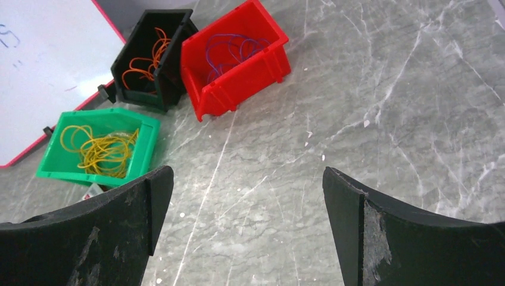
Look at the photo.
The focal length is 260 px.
if the hand moves 170 mm straight ahead, does it still fall short of the black bin at <165, 89> Answer: Yes.
Estimate how far from the lens the red bin at <216, 96> is. Report lengths in mm. No need to be exact. Tell me briefly. Answer: I'd estimate 385 mm.
Exercise: find the lateral displacement from the fingertips to the red bin at <216, 96>. Report lengths in mm. No need to be exact. Tell me briefly. Answer: Estimate: 56 mm to the left.
